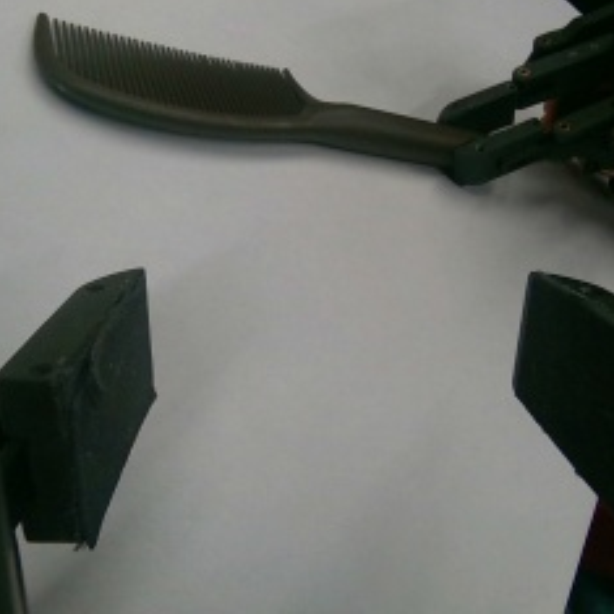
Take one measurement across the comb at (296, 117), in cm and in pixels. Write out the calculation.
Real span ≈ 18.1 cm
Edge pixels: (36, 57), (454, 154)
Span in pixels = √((454 − 36)² + (154 − 57)²) = 429 px
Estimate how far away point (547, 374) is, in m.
0.096
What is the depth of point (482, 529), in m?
0.186
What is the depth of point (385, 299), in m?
0.217
